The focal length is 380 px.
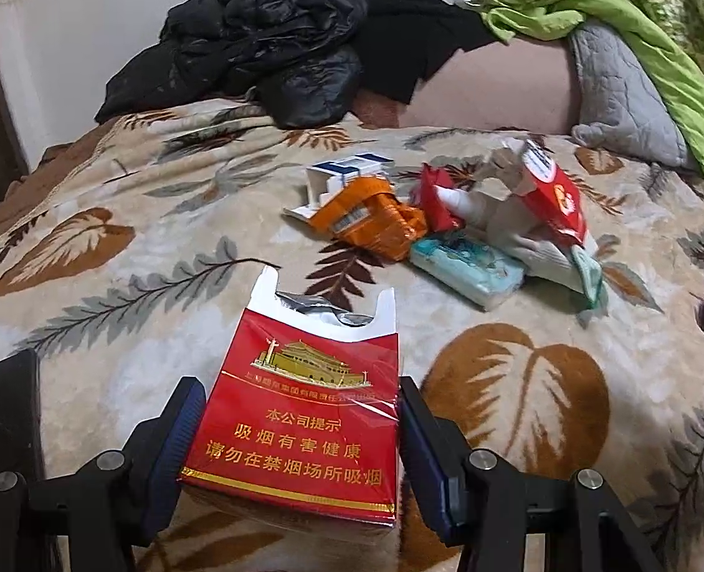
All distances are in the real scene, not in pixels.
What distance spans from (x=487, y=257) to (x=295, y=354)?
19.6 cm

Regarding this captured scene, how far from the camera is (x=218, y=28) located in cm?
52.7

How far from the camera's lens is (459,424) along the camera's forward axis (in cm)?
17.6

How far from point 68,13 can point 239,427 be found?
111.1 centimetres

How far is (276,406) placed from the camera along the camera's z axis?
101 millimetres

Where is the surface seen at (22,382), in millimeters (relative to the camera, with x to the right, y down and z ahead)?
(-200, 61, 166)

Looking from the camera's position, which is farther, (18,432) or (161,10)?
(161,10)

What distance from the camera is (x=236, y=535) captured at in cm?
12.8

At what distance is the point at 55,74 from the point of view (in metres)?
0.68

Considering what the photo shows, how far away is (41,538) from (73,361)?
18.6 centimetres

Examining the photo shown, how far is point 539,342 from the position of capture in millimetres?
223

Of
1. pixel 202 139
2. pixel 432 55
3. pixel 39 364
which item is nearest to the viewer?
pixel 39 364

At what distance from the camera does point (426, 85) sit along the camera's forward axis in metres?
0.60

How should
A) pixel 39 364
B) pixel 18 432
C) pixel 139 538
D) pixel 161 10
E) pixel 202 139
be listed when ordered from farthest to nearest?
pixel 161 10 > pixel 202 139 > pixel 39 364 > pixel 18 432 > pixel 139 538

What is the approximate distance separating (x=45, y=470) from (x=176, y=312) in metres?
0.13

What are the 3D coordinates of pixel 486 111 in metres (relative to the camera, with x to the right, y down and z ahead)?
(0.261, -0.321, 0.633)

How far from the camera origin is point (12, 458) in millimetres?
127

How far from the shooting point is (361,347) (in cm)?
12.5

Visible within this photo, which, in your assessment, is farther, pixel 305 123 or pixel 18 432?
pixel 305 123

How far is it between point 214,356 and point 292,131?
0.42m

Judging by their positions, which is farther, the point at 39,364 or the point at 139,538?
the point at 39,364

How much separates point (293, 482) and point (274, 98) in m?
0.58

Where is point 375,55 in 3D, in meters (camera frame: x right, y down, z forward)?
(0.053, -0.398, 0.579)
